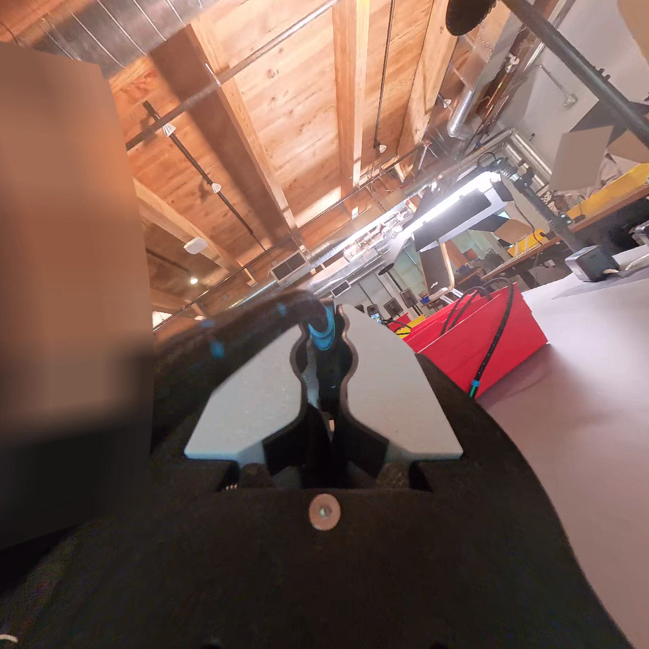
Okay, the spot at pixel (184, 403) versus the spot at pixel (628, 239): which one's closer to the camera? Return JSON. Answer: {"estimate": "spot at pixel (184, 403)"}
dist the spot at pixel (531, 394) to the spot at pixel (184, 403) in m? Return JSON. Answer: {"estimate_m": 0.378}
How far is the spot at pixel (572, 312) from where the picture was taken in m? Return JSON. Answer: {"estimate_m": 0.471}
Check the photo: how much farther is the spot at pixel (425, 103) than the spot at pixel (531, 394) in m? Return JSON. Answer: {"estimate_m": 3.474}
